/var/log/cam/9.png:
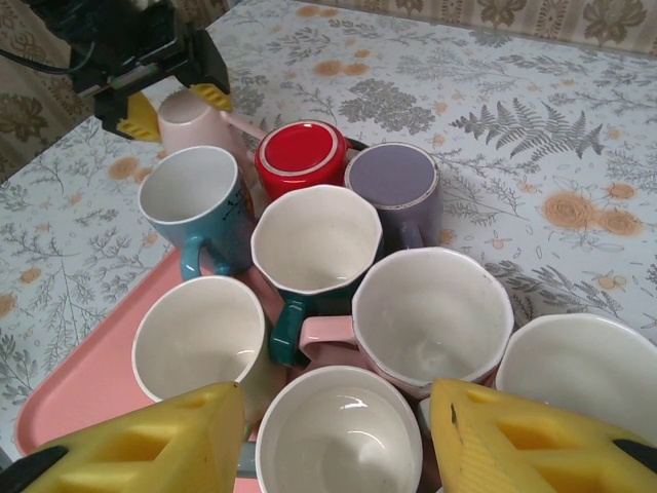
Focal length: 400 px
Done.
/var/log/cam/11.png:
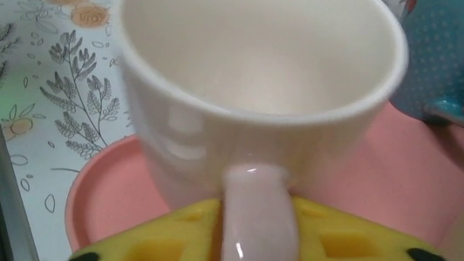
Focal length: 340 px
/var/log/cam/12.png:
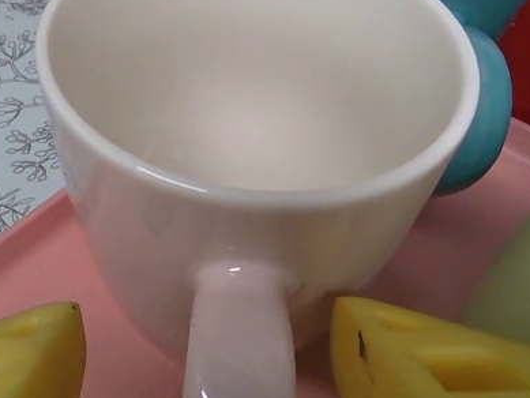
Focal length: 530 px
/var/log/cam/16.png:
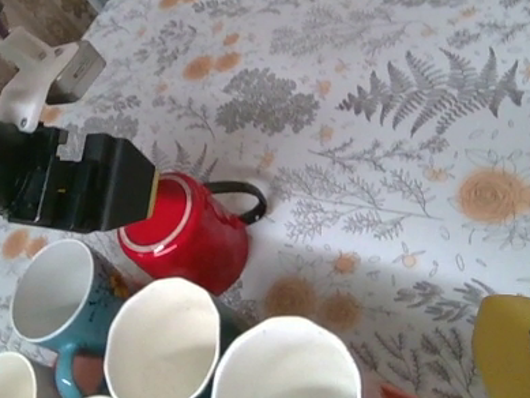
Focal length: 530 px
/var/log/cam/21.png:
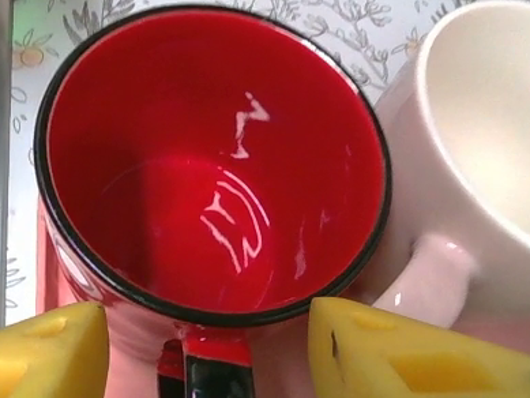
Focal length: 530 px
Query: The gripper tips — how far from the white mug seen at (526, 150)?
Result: 5 in.
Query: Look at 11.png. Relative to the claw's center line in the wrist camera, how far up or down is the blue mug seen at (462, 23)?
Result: Estimate: 1 in up.
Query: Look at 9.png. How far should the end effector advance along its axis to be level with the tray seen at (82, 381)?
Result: Roughly 8 in.
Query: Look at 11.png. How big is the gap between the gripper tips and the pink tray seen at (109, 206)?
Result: Close to 3 in.
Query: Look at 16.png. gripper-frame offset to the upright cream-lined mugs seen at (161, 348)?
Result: 1 in to the left, 9 in down and 7 in forward, gripper frame.
